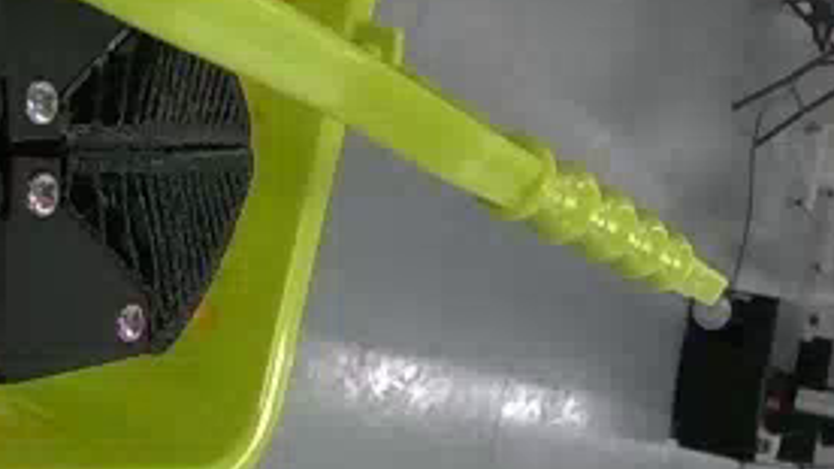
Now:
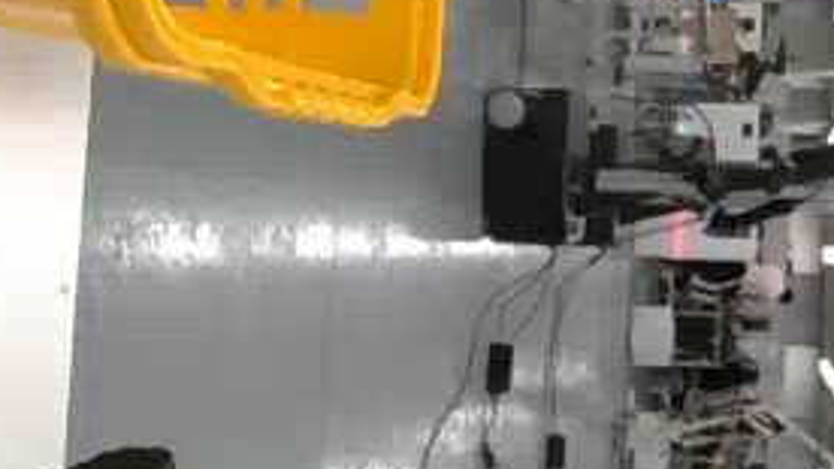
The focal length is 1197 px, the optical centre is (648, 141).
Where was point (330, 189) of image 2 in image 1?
[501, 372]
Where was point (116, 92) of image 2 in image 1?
hidden
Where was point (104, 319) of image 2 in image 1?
out of view
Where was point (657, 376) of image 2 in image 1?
out of view
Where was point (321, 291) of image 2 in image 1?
out of view
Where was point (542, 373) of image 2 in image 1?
out of view
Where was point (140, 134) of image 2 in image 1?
hidden
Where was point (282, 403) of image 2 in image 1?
out of view
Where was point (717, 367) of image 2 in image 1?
out of view
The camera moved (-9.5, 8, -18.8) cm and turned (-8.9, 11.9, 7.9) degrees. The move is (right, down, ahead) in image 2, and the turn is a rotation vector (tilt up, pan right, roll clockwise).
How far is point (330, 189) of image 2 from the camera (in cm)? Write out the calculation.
Match in image 1: (501, 372)
Lens distortion: small
With the camera's turn undone = (501, 372) rotated by (8.9, -11.9, -7.9) degrees = (266, 225)
Shift in x = 266 - 330 = -64 px
Pixels from centre = 266 - 648 = -382 px
Depth = (focal length * move right - pixels from centre * move ahead) / shift = (1197 * (-9.5) - (-382) * (-18.8)) / (-64) = (-11371.5 - 7181.6) / (-64) = -18553.1 / (-64) = 289.9 cm
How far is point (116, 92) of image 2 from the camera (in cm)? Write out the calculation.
Match in image 1: hidden, so can't triangulate
Depth ~ 191.8 cm
